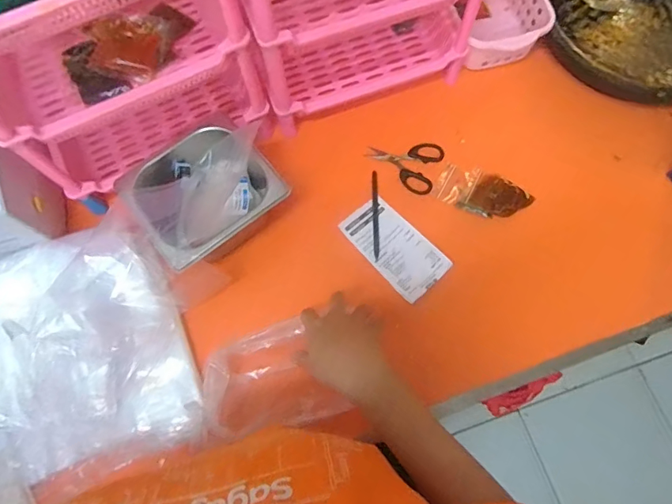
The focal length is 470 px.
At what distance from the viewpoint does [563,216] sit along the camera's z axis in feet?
2.334

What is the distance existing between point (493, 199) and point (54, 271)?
0.606 m

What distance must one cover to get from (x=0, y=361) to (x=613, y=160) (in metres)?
0.915

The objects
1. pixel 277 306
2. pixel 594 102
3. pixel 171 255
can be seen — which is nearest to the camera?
pixel 171 255

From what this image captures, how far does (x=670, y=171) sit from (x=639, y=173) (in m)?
0.038

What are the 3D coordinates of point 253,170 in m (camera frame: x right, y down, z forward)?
(-0.121, -0.120, 0.686)

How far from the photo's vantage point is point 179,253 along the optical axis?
567 millimetres

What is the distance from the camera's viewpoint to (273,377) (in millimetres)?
581

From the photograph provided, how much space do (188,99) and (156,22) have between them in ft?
0.522

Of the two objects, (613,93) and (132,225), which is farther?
(613,93)

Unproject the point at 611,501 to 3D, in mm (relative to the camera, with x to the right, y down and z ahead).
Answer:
(949, 859, 1615)

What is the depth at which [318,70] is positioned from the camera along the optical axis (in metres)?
0.750

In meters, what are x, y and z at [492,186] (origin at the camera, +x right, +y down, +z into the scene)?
(0.234, -0.098, 0.701)

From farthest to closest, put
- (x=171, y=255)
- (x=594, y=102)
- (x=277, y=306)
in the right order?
(x=594, y=102) → (x=277, y=306) → (x=171, y=255)

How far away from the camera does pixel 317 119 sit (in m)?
0.748

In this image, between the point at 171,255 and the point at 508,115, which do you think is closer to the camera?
the point at 171,255

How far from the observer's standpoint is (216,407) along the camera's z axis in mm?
564

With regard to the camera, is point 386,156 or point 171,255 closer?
point 171,255

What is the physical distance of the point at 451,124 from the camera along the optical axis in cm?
79.1

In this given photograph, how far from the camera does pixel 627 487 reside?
5.247ft

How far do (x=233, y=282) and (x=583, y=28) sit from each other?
2.397 feet

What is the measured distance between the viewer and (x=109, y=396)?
58.2cm

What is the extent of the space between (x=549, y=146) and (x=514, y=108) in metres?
0.091
